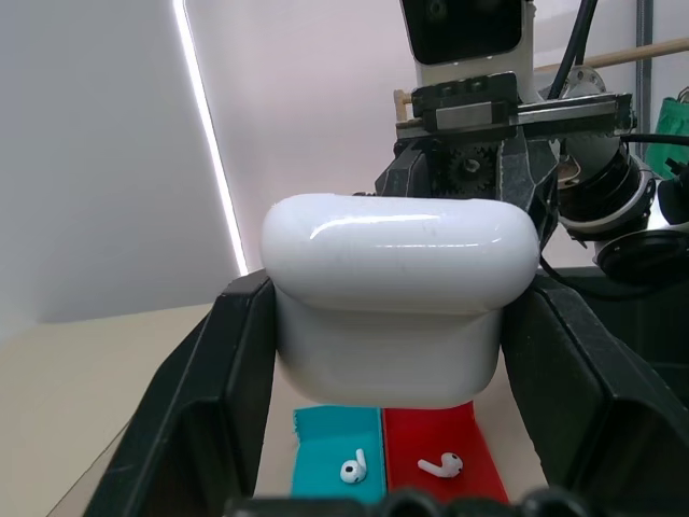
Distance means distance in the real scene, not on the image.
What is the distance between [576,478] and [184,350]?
0.066 m

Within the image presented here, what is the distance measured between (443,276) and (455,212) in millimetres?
12

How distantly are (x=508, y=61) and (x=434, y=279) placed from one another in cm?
11.6

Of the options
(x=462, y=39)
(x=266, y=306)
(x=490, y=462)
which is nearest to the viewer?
(x=266, y=306)

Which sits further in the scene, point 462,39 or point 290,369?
point 462,39

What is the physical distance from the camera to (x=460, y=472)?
28.6 cm

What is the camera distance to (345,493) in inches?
11.28

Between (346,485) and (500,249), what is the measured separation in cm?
27.2

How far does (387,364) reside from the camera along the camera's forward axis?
92 mm

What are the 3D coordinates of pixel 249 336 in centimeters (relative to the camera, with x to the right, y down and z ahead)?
(-1.7, 1.4, 7.5)

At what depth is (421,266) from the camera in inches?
2.92

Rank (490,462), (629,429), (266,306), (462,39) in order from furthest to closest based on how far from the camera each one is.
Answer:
(490,462)
(462,39)
(266,306)
(629,429)

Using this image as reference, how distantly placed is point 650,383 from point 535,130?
0.327 ft

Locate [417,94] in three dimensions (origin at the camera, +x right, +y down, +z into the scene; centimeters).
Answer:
(2.7, -6.3, 16.1)

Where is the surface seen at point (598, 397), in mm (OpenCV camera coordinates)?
(36, 20, 60)

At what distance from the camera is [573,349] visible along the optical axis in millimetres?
66

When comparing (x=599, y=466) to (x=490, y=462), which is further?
(x=490, y=462)

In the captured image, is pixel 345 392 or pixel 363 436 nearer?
pixel 345 392

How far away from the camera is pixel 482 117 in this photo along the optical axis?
0.479 ft

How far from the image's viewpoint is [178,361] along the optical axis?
66 mm

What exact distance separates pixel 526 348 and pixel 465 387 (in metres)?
0.017

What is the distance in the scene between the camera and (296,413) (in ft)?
1.107

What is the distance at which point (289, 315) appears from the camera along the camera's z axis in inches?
3.51
